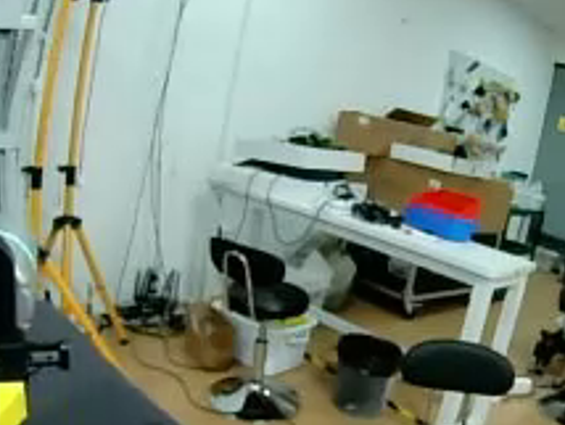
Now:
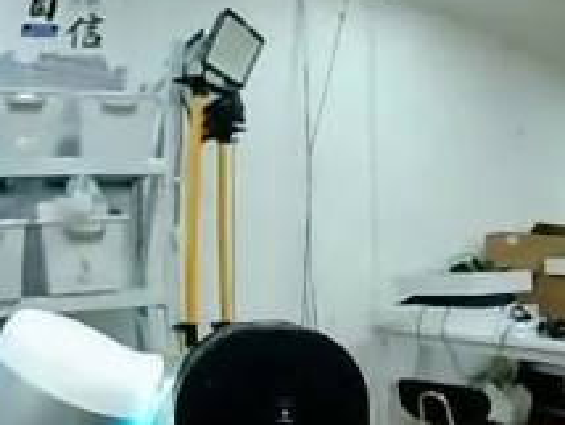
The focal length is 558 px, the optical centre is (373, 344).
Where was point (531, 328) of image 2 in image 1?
[347, 207]
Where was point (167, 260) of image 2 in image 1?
[25, 108]
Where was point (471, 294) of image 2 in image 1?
[302, 166]
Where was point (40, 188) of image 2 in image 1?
out of view
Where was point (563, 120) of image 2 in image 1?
[450, 17]
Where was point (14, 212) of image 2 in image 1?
out of view
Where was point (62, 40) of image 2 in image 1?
out of view
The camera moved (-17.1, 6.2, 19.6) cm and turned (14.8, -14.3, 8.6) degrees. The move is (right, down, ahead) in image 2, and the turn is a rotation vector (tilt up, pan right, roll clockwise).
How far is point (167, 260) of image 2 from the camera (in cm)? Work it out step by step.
In image 1: (25, 108)
Lens distortion: too large to triangulate
Estimated depth ≈ 167.0 cm
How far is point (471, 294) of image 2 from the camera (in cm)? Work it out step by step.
In image 1: (302, 166)
Lens distortion: too large to triangulate
Estimated depth ≈ 215.2 cm
